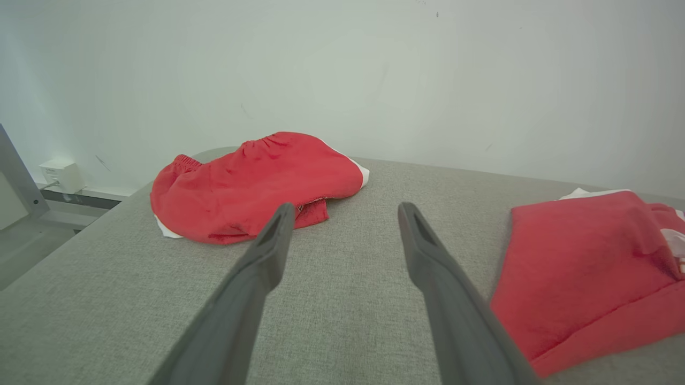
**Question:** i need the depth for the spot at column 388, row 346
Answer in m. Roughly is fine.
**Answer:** 0.18 meters

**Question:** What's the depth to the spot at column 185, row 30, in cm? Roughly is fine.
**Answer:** 54 centimeters

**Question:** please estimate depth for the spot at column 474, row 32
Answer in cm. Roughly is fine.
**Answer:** 49 centimeters

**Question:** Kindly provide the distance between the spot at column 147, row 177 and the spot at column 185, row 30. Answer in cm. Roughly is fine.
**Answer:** 42 centimeters

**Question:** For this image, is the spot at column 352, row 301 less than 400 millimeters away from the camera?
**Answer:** yes

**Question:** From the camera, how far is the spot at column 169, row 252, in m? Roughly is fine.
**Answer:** 0.24 meters

